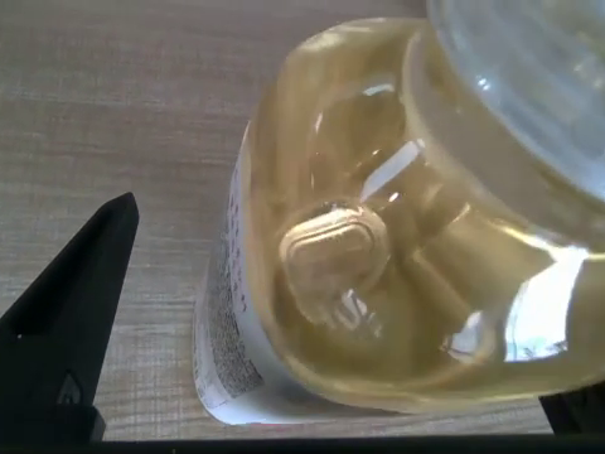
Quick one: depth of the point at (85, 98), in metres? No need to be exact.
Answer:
0.21
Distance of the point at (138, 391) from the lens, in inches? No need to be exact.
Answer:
6
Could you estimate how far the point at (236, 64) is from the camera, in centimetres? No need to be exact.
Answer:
25
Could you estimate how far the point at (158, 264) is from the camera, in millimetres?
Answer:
182
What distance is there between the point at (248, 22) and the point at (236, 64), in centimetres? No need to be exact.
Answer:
4
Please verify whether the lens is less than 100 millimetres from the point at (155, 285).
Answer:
No
